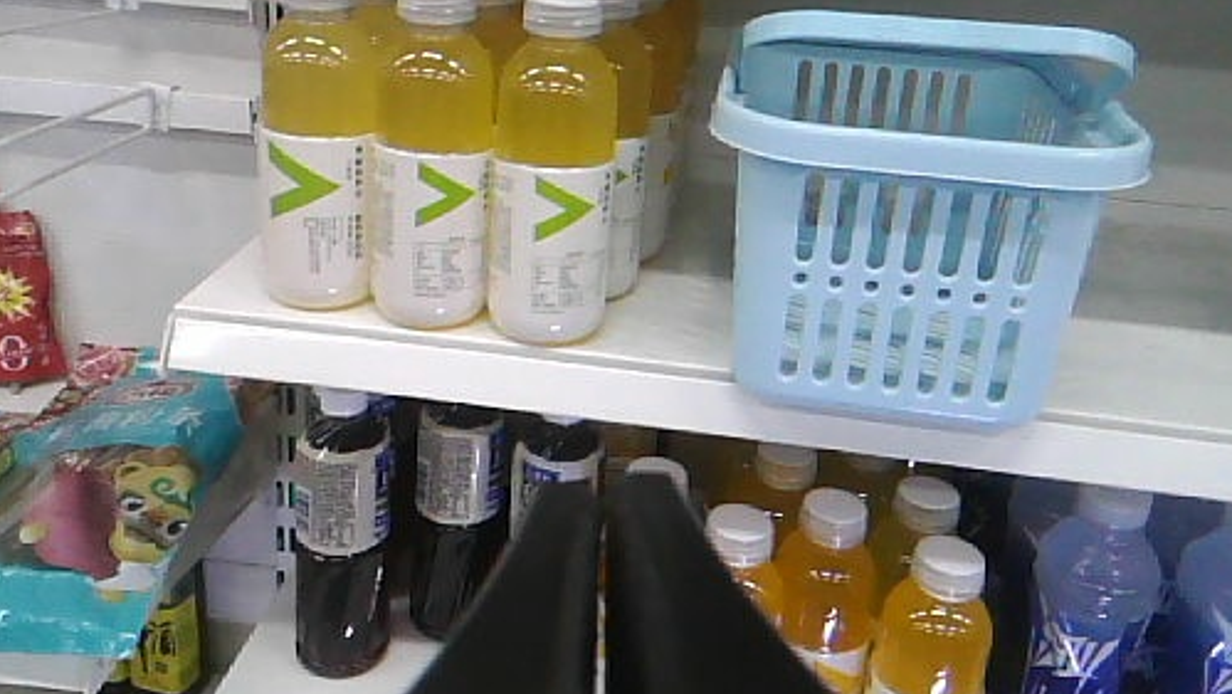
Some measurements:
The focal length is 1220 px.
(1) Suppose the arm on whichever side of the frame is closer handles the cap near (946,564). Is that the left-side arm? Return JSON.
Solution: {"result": "no"}
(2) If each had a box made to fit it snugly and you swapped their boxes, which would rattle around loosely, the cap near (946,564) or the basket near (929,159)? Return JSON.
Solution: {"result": "the cap"}
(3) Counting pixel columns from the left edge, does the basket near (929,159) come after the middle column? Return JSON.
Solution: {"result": "yes"}
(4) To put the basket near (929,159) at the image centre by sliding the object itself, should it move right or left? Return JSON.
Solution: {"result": "left"}
